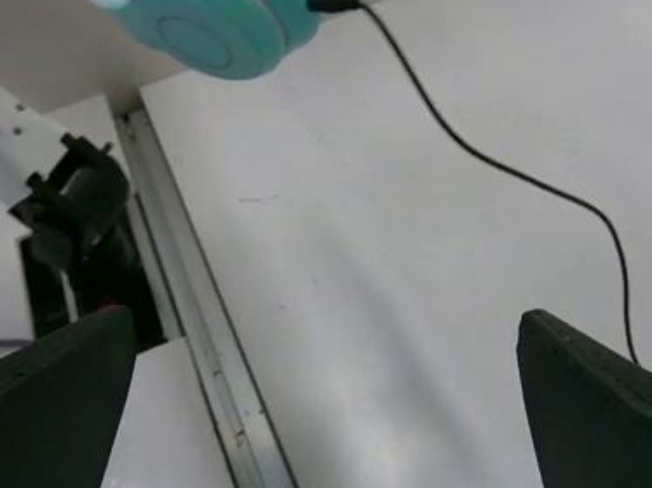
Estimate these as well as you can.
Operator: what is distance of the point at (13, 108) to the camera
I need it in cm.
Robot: around 52.5 cm
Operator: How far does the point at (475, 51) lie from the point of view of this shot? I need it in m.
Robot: around 0.807 m
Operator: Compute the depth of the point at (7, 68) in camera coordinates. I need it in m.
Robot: around 0.780 m
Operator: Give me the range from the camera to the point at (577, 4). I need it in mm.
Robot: around 838 mm
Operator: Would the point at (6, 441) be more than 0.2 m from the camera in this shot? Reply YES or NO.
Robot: NO
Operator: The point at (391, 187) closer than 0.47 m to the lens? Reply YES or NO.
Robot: NO
